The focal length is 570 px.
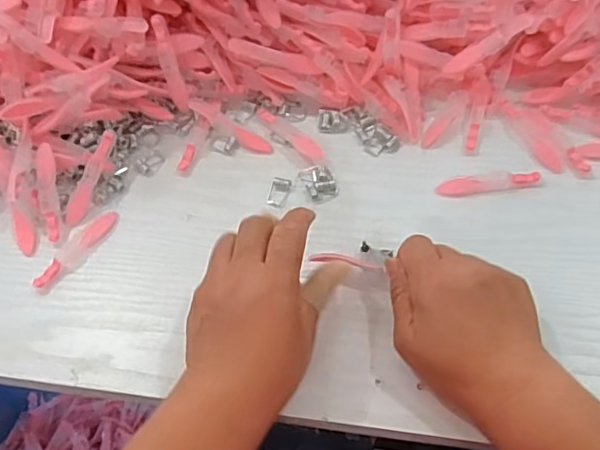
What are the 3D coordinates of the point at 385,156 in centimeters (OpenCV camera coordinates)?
(7.0, -5.6, 46.0)

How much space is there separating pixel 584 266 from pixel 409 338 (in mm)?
147

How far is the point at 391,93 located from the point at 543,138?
12.6cm

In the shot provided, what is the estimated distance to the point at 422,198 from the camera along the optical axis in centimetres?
43.6

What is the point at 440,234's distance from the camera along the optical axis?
1.372 ft

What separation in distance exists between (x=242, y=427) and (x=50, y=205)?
24.2 centimetres

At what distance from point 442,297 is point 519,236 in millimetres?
112

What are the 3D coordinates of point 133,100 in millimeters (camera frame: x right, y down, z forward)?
(-137, -102, 475)

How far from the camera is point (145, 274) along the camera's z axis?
1.392 feet

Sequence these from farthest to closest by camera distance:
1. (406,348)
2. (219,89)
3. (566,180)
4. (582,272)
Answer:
1. (219,89)
2. (566,180)
3. (582,272)
4. (406,348)

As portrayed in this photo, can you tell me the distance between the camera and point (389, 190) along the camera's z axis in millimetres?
444

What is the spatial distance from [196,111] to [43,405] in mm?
772

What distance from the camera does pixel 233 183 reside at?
45.8 cm

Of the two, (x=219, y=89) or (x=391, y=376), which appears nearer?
(x=391, y=376)

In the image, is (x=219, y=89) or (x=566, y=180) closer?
(x=566, y=180)

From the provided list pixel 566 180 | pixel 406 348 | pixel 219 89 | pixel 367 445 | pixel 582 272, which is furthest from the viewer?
pixel 367 445

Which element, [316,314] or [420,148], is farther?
[420,148]

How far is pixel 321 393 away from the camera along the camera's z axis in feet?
1.207

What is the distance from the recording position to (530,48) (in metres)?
0.463

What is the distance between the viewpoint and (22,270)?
1.428 feet

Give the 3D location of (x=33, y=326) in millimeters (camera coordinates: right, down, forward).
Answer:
(-189, 72, 411)

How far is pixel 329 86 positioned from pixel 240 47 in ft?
0.258

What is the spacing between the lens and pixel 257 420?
0.318 meters
